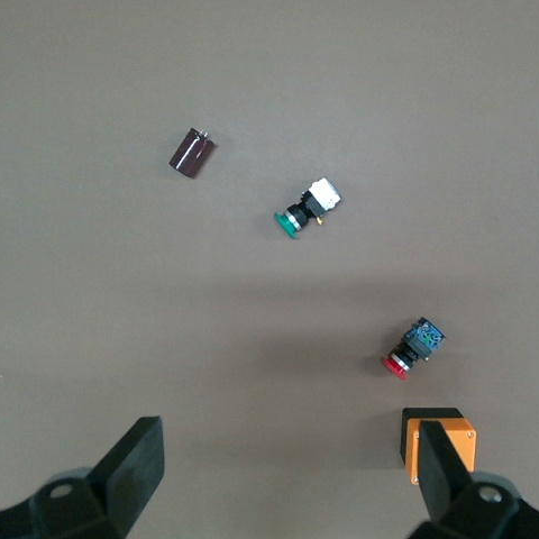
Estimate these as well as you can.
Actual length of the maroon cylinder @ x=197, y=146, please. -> 5.6 centimeters.
